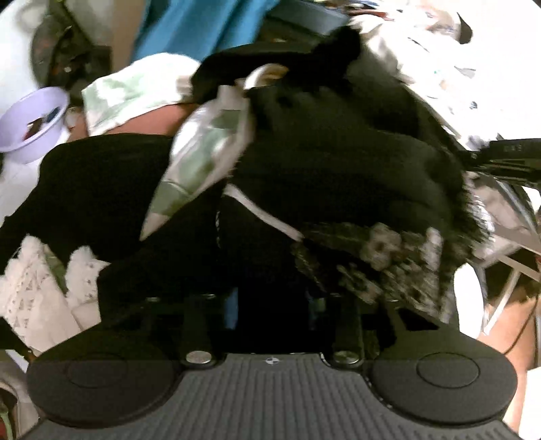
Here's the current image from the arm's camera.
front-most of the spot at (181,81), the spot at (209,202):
spot at (209,202)
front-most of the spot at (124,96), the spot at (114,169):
spot at (114,169)
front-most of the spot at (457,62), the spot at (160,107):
spot at (160,107)
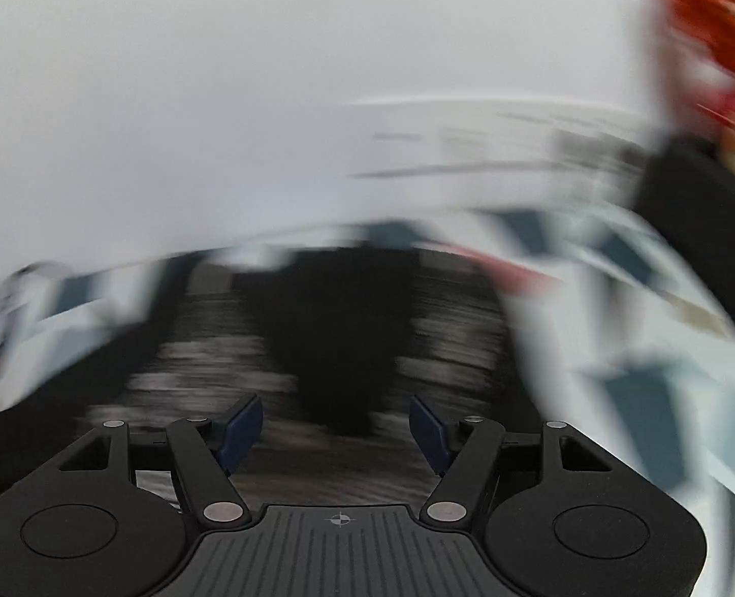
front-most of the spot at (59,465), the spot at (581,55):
spot at (59,465)
